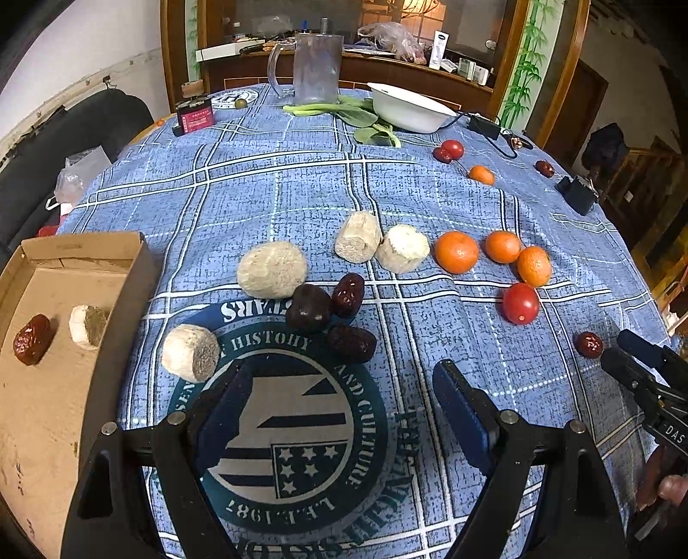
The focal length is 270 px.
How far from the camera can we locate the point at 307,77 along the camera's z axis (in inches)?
12.83

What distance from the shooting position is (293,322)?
140mm

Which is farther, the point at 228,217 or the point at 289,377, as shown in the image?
the point at 228,217

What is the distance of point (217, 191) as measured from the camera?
0.727 ft

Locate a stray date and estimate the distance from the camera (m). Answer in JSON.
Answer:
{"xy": [544, 168], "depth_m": 0.369}

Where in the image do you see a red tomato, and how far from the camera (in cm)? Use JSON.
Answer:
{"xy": [520, 303], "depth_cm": 15.3}

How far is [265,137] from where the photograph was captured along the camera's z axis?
298 millimetres

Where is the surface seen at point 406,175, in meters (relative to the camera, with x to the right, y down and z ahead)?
(0.062, -0.114, 0.240)

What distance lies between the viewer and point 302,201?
220 millimetres

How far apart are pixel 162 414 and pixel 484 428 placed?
0.151m

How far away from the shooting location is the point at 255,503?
0.091 m

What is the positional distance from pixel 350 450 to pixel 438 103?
50.7 cm

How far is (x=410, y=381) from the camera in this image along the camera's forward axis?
139 millimetres

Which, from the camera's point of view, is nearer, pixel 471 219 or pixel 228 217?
pixel 228 217

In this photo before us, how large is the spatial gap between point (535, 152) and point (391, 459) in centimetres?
70.6

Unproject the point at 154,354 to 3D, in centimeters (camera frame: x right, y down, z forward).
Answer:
(-11.4, 3.9, 12.6)

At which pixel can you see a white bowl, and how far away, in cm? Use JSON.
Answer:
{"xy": [409, 107], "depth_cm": 30.4}

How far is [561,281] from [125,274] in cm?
38.0

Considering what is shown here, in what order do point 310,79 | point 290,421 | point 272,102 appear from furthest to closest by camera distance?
point 272,102 > point 310,79 > point 290,421

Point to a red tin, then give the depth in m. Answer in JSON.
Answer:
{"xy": [196, 115], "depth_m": 0.284}

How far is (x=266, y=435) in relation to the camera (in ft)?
0.374

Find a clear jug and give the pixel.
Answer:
[317,66]

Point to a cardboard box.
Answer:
(86, 254)
